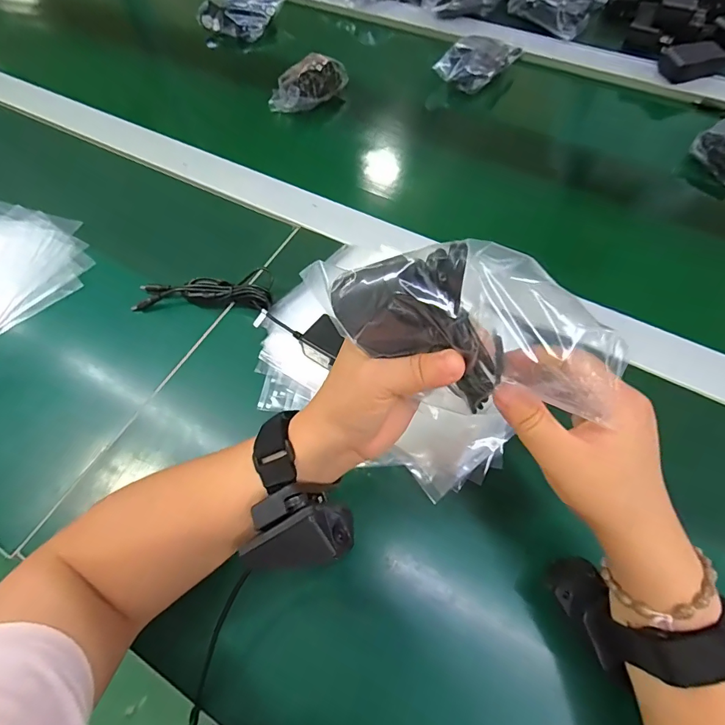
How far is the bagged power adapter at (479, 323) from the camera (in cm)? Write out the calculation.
Edge pixels: (343, 272), (603, 417)
Real span ≈ 15.9 cm
Span in the image = √((603 - 343)² + (417 - 272)²) = 298 px
Focal length ≈ 430 px
Distance = focal length × real span / span in the image = 430 × 15.9 / 298 = 22.9 cm
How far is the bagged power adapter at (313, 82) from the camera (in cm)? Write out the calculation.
Edge pixels: (271, 110), (340, 62)
Real span ≈ 11.9 cm
Span in the image = √((340 - 271)² + (110 - 62)²) = 84 px
Distance = focal length × real span / span in the image = 430 × 11.9 / 84 = 60.9 cm
